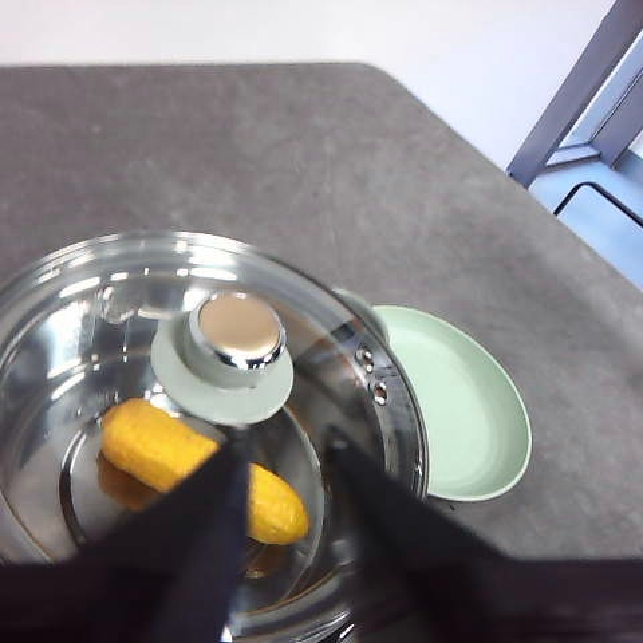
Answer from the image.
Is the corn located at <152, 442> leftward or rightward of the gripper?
Left

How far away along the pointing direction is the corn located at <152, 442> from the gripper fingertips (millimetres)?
188 millimetres

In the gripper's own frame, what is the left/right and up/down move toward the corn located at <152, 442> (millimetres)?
78 millimetres to the left / 116 millimetres down

